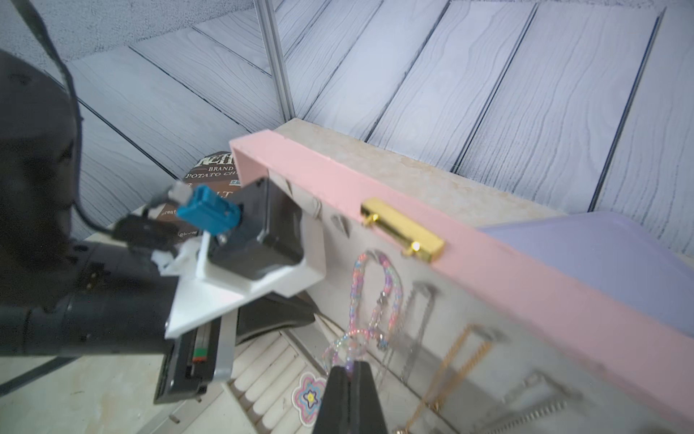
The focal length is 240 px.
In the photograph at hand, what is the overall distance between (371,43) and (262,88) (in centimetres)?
31.3

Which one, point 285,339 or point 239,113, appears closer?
point 285,339

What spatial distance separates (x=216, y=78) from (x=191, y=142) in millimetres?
144

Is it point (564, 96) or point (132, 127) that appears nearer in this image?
point (564, 96)

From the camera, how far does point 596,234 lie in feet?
1.179

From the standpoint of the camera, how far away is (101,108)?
0.422 meters

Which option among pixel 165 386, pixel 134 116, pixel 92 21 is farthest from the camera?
pixel 134 116

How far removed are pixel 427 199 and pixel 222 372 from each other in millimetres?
397

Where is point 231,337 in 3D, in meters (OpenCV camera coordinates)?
(-0.062, 0.055, 0.135)

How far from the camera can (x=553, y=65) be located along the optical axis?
0.340 m

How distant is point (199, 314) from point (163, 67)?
0.554 metres

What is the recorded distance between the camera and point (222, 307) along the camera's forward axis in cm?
11.7

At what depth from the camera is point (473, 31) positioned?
1.224 ft

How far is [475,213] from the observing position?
41.0cm

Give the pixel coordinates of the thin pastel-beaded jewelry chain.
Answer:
[355,286]

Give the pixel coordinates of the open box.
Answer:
(488, 263)

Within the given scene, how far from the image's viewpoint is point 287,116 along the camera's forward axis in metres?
0.692

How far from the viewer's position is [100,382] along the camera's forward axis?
287 mm

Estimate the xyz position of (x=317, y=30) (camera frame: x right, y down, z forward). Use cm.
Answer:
(-5.7, -40.3, 52.3)
